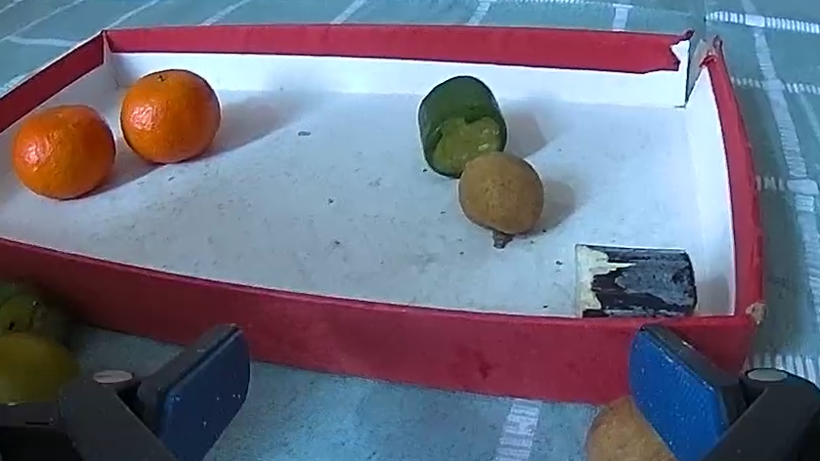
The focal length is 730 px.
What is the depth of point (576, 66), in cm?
33.2
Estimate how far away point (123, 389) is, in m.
0.090
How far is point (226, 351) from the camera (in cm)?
11.6
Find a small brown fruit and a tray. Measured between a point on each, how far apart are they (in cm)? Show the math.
Small brown fruit: at (498, 191), depth: about 24.4 cm
Tray: at (314, 231), depth: about 26.1 cm
Difference across the image: about 6.7 cm
Depth difference = 26.1 - 24.4 = 1.7 cm
Straight-line distance = sqrt(difference across the image^2 + depth difference^2) = sqrt(6.7^2 + 1.7^2) = 6.9 cm
